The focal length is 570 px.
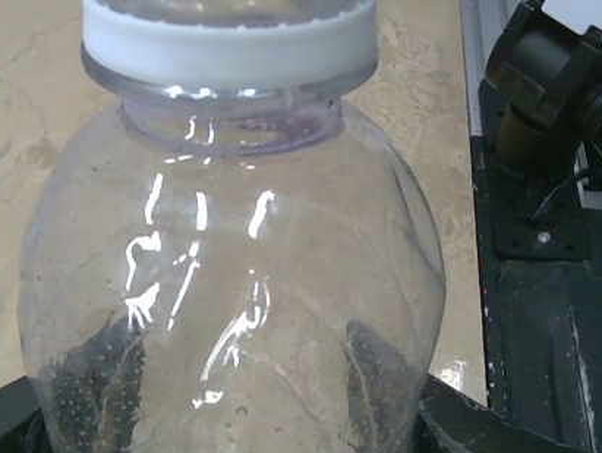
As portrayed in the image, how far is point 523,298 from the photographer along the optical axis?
1.406 feet

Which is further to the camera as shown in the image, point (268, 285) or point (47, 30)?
point (47, 30)

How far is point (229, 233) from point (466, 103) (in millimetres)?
526

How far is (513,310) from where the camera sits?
1.390ft

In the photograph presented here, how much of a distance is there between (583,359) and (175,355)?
401 millimetres

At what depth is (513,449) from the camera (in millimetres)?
73

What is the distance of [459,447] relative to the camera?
0.07 m

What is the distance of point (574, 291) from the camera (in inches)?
16.85

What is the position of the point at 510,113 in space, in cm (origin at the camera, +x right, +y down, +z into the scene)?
(16.3, -8.8, 45.3)

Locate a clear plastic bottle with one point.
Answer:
(236, 365)

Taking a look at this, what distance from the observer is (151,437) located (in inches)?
2.54

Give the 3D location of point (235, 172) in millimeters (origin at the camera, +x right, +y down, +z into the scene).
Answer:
(-8, -6, 68)

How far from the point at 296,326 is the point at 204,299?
0.037ft

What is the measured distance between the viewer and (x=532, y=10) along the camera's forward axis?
380mm

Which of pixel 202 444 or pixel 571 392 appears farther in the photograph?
pixel 571 392

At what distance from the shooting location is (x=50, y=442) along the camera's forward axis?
8.3 centimetres

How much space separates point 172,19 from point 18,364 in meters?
0.43

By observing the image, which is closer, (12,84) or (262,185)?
(262,185)
